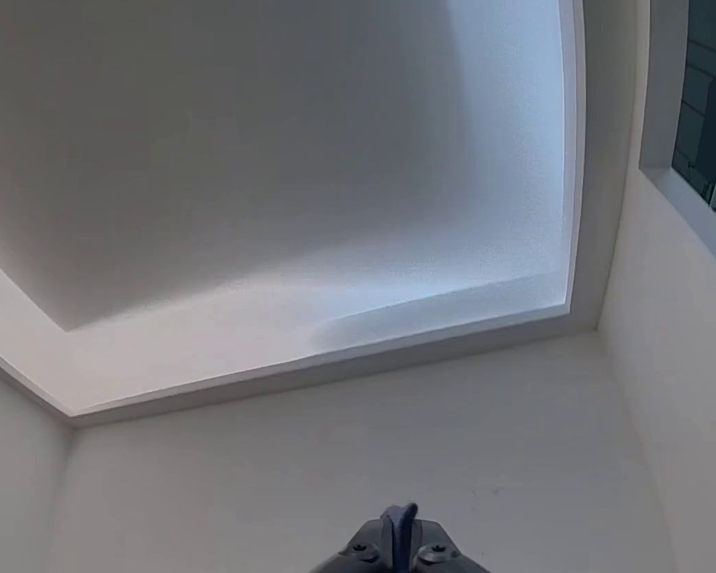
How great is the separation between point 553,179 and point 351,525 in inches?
58.71

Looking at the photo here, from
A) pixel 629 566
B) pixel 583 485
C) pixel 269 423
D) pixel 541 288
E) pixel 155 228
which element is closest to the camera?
pixel 629 566

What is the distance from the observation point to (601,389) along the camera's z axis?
1303 millimetres

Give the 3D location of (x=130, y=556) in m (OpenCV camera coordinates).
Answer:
(-1.217, 1.263, 1.446)

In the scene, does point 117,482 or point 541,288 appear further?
point 117,482

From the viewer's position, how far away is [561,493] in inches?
43.04

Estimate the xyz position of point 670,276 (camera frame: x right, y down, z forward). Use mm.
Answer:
(841, -64, 843)

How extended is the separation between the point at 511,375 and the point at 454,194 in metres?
0.766

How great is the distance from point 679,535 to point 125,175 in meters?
2.260

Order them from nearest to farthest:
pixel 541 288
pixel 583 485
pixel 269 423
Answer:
pixel 583 485 < pixel 541 288 < pixel 269 423

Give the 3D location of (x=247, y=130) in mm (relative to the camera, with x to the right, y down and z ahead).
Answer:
(-359, -505, 1190)

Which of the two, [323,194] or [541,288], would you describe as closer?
[323,194]

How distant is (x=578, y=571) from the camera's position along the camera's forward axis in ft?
2.901

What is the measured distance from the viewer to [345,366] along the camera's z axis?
168.6cm

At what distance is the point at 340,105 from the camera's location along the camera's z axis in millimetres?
1147

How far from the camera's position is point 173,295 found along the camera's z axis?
1677mm

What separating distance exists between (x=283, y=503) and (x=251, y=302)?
87.1cm

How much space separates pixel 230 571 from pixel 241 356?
1025 mm

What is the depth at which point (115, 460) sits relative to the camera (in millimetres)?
1907

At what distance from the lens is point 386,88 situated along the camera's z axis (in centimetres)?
110.7

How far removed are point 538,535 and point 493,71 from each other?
150.9 centimetres

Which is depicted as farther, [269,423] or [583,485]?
[269,423]

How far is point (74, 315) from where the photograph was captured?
1.757 metres
